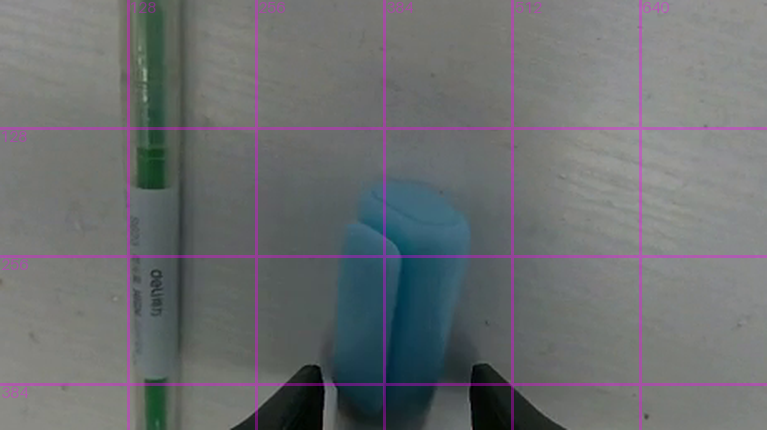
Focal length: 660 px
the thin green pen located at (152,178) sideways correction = left 46 millimeters
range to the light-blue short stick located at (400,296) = 129 millimeters
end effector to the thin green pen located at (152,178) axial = 13 millimeters
